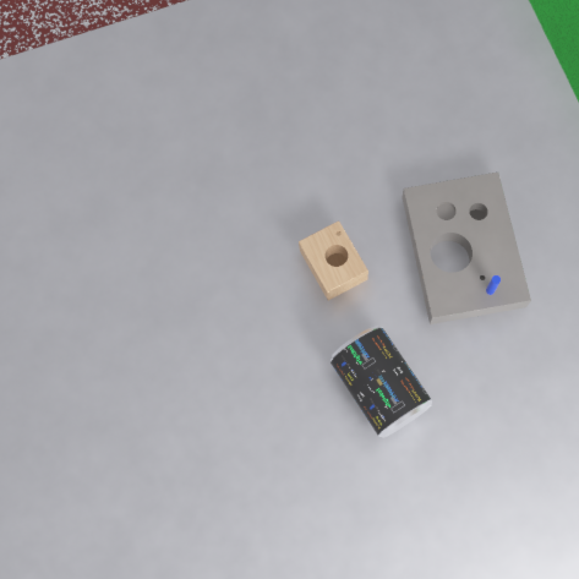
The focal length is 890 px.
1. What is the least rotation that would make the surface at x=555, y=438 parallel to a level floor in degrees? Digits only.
0
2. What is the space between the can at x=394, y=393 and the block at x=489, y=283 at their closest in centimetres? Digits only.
5.7
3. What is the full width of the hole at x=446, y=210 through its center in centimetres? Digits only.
2.4
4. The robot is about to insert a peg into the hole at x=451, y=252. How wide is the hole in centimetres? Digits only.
5.1
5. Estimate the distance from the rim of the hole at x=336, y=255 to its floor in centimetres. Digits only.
3.3
